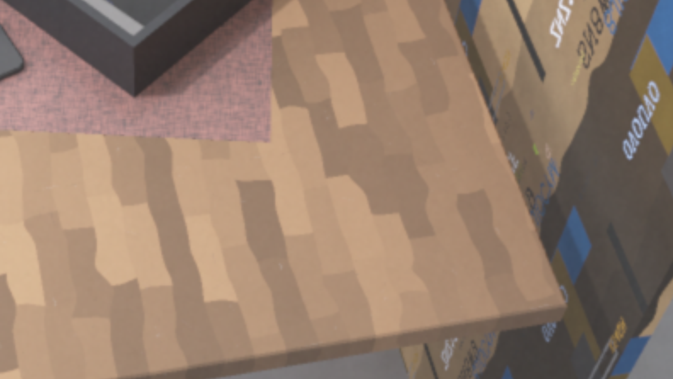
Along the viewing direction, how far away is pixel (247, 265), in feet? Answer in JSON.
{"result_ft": 4.2}

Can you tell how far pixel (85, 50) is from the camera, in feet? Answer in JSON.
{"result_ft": 4.5}

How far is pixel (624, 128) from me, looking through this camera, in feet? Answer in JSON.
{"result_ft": 4.3}

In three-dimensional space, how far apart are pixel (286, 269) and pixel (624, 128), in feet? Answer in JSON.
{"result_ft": 1.0}

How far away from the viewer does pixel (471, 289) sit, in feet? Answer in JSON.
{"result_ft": 4.3}

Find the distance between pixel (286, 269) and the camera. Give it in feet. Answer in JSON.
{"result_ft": 4.2}

